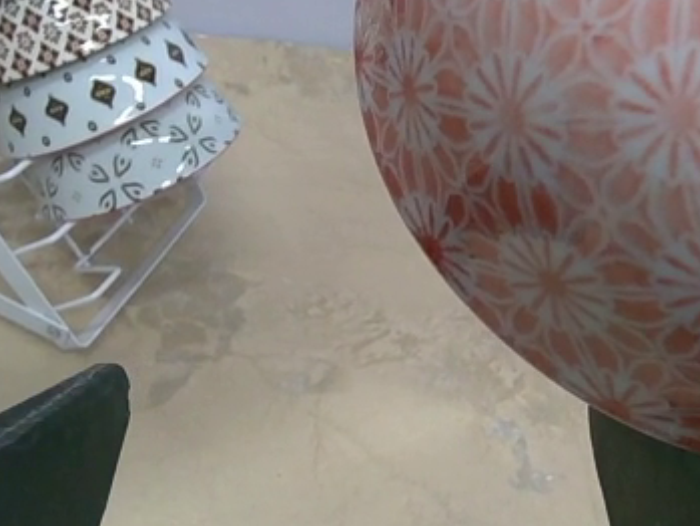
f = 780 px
1. am i right that point <171, 171> is further from camera than point <622, 9>
Yes
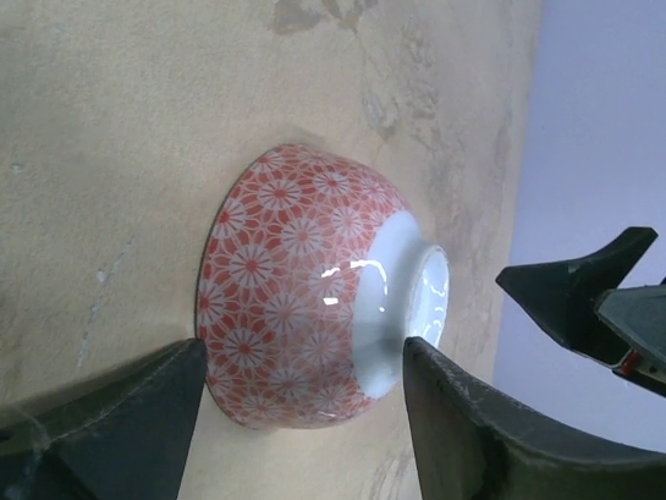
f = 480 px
2. am i right that point <425, 369> is further from camera than point <248, 406>
No
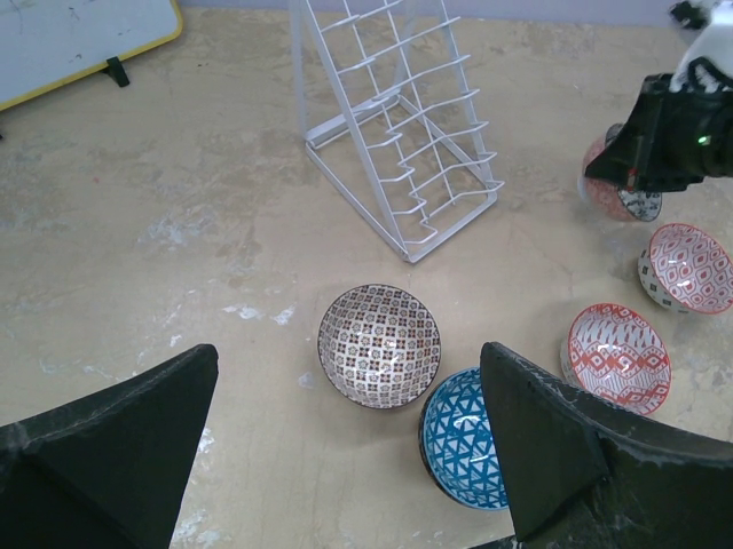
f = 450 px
3. am i right that point <118, 220> is further from camera than point <694, 151>
Yes
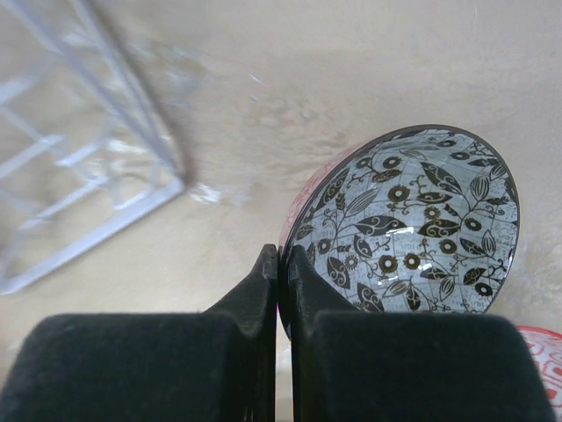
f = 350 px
4. am i right that point <28, 271> is further from camera than point <231, 371>
Yes
